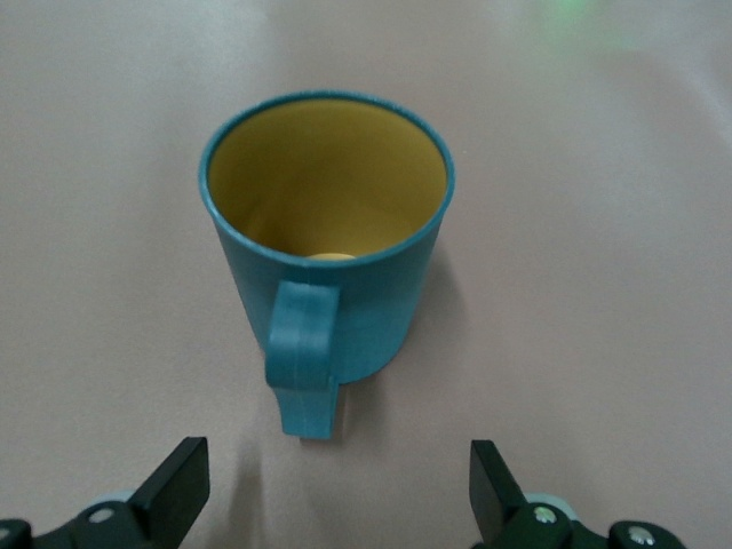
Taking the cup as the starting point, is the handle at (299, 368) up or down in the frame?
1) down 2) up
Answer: 1
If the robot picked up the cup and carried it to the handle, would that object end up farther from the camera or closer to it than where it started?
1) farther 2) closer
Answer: 2
